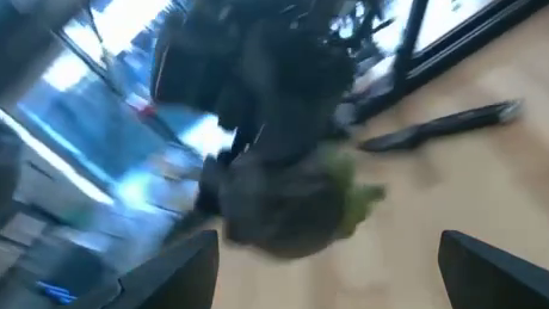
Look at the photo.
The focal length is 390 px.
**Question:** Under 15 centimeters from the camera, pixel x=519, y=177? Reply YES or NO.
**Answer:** NO

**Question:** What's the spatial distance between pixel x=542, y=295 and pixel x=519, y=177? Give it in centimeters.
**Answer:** 29.4 centimeters

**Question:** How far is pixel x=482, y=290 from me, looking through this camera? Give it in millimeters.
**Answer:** 81 millimeters

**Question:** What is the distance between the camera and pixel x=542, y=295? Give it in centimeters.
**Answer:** 6.4 centimeters

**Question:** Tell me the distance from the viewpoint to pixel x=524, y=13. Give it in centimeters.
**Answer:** 50.3 centimeters

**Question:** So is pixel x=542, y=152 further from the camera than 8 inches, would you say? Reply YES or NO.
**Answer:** YES

